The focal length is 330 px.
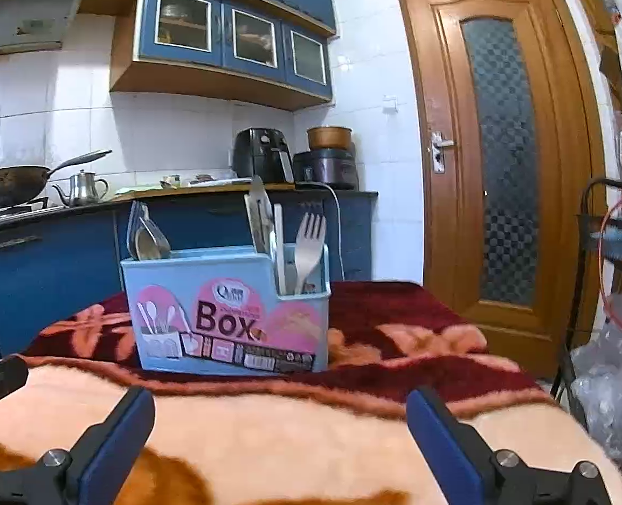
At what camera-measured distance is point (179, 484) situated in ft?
0.457

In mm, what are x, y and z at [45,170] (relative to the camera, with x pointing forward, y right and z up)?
(718, -760, 275)

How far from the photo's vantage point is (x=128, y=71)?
3.168ft

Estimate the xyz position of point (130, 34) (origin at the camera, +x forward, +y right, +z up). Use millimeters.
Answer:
(912, -639, 859)

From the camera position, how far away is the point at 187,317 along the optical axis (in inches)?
10.56

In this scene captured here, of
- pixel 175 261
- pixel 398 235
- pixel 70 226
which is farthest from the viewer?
pixel 398 235

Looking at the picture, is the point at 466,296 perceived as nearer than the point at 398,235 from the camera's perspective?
Yes

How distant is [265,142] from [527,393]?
1327 mm

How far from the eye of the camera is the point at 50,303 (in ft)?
2.000

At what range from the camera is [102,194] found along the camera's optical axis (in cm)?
107.3

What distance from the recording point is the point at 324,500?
0.442 feet

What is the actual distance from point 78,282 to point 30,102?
859 millimetres

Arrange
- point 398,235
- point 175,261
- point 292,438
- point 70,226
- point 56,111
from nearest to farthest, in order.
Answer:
point 292,438, point 175,261, point 70,226, point 56,111, point 398,235

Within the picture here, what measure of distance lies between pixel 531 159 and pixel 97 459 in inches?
59.22

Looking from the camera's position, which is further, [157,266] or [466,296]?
[466,296]

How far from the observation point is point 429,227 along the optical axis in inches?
55.71

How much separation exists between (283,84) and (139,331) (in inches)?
56.85

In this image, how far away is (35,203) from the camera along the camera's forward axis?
2.482 ft

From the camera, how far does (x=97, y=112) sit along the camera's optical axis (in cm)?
106.3

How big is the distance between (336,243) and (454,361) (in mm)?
1186

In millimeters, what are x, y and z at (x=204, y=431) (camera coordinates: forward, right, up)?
(189, -70, -119)

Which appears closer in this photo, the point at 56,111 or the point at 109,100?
the point at 56,111

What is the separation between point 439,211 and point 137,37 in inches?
54.51
